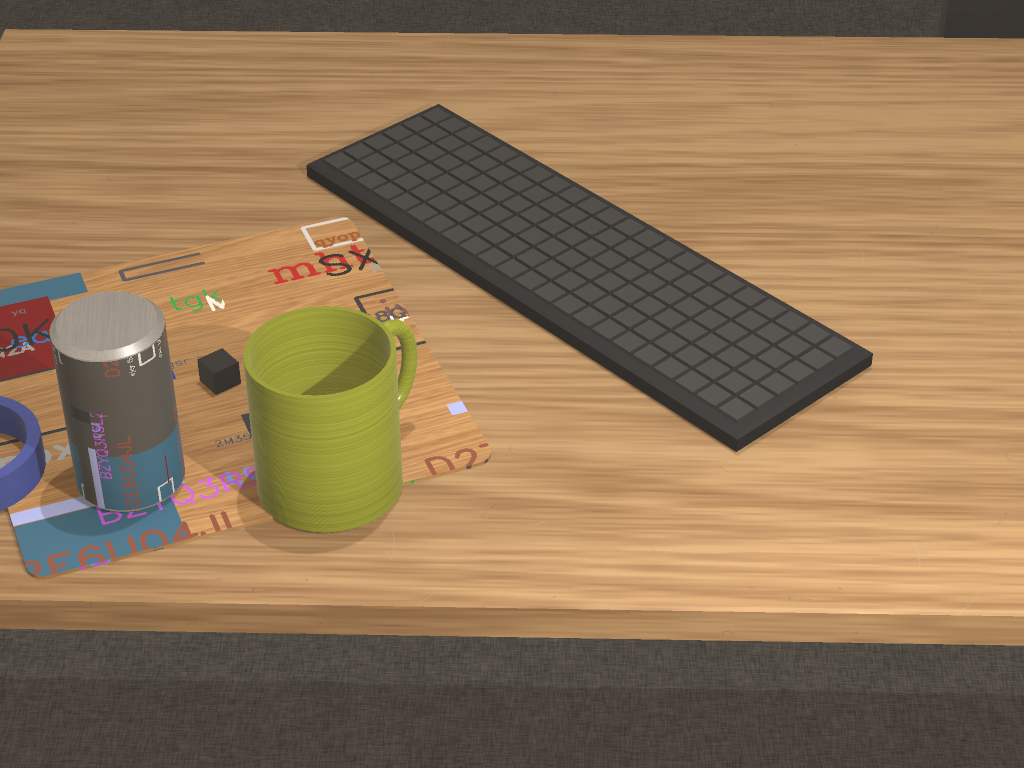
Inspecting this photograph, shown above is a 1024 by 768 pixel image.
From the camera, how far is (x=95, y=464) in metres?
1.216

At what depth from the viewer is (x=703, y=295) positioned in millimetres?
1390

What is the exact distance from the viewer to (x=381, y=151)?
153.6 cm

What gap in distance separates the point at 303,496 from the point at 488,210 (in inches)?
13.39

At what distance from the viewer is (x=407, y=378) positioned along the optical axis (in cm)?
127.7

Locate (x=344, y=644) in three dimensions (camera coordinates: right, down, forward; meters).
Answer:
(-0.201, 0.313, 2.474)

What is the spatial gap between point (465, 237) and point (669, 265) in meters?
0.145

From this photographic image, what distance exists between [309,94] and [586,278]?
34.9 cm

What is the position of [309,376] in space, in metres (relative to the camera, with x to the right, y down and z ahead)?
(-0.124, -0.005, 1.260)

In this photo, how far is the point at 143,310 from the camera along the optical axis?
119.7 centimetres

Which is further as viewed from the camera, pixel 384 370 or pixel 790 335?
pixel 790 335

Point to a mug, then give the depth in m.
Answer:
[330, 436], 1.182 m

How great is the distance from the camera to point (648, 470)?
127.4cm

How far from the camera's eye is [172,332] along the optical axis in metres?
1.384

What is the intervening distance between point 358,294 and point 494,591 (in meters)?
0.306

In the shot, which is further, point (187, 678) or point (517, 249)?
point (187, 678)

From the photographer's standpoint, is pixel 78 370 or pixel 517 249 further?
pixel 517 249

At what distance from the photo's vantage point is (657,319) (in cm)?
136.9

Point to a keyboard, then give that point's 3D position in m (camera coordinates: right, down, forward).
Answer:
[594, 275], at (0.056, -0.074, 1.409)
